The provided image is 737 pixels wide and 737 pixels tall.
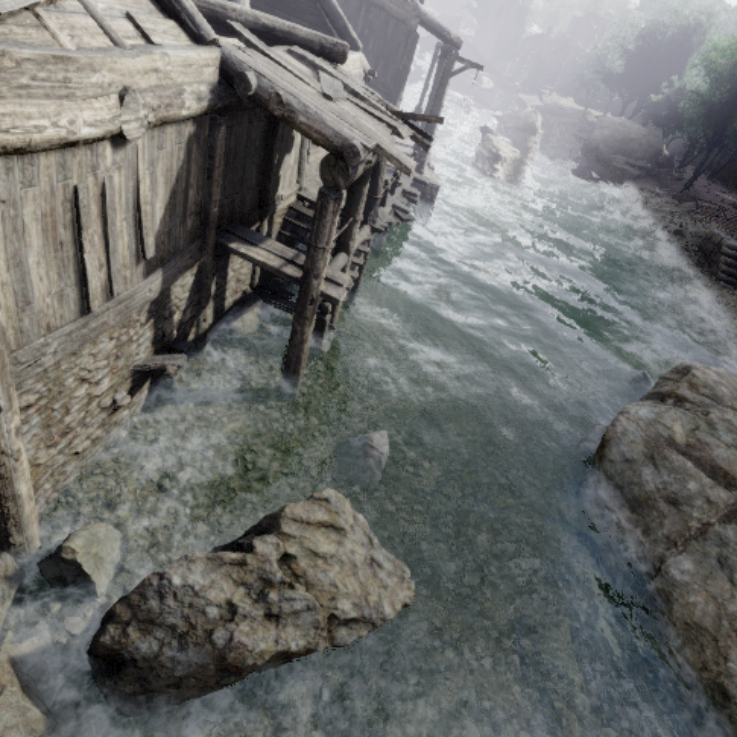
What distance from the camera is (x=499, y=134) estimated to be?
139ft

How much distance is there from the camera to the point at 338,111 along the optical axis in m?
8.54

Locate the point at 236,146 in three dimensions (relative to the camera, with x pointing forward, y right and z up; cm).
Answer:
(916, -239, 399)

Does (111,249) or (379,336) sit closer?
(111,249)

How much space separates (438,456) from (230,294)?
6.01 metres

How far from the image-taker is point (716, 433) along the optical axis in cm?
1015

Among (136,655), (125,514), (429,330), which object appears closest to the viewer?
(136,655)

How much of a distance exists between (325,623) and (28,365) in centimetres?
472

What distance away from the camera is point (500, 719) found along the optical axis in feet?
22.2

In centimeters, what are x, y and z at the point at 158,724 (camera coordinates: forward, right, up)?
(548, -248, -422)

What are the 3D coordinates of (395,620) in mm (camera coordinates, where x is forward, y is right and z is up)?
(7487, 439, -4041)

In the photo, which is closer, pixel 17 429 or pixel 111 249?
pixel 17 429

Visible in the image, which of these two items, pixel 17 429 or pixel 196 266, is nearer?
pixel 17 429

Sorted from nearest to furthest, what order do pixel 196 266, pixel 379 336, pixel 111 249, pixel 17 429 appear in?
pixel 17 429 < pixel 111 249 < pixel 196 266 < pixel 379 336

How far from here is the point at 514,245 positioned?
24350mm

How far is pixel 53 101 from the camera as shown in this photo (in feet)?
16.5

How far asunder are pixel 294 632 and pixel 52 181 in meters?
5.69

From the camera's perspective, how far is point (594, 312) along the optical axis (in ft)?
66.8

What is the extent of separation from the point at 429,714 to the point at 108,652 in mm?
4339

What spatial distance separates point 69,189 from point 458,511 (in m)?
8.25

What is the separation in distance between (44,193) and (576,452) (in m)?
11.9

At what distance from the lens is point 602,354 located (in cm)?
1728

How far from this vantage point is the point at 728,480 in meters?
9.42
